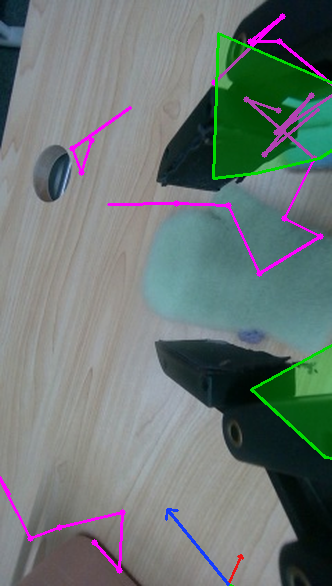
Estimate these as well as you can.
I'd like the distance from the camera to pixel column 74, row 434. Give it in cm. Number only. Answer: 25.6
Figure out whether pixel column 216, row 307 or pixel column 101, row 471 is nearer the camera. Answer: pixel column 216, row 307
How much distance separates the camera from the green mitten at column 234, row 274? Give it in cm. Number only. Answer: 16.5
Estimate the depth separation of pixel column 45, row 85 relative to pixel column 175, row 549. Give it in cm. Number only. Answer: 6.2
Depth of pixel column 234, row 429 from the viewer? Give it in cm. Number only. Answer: 6.9
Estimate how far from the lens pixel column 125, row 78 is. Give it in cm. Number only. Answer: 22.5
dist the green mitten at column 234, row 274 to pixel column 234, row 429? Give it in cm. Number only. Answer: 10.7
